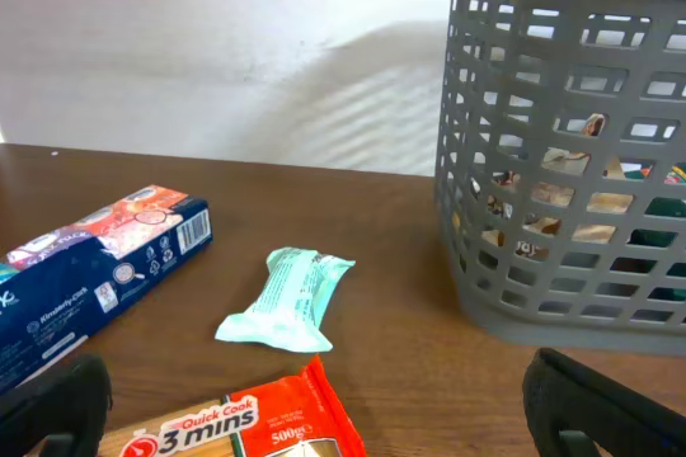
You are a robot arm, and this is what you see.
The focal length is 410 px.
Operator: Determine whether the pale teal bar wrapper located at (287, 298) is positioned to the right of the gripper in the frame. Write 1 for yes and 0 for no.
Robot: 0
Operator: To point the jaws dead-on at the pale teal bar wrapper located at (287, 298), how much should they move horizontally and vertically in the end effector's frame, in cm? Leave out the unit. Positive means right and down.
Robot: -2.8, 11.2
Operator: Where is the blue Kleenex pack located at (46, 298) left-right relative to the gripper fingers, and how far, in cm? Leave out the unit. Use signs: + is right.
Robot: -19.1
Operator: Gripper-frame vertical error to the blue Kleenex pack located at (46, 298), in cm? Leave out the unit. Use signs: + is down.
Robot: 9.4
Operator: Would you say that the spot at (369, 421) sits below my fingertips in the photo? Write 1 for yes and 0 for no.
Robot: 1
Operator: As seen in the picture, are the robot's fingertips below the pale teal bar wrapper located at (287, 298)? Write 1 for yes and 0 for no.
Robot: 1
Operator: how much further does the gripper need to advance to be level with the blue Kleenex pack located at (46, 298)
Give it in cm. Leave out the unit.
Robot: 16.0
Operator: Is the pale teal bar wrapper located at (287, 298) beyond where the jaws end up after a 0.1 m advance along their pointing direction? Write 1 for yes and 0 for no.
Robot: 1
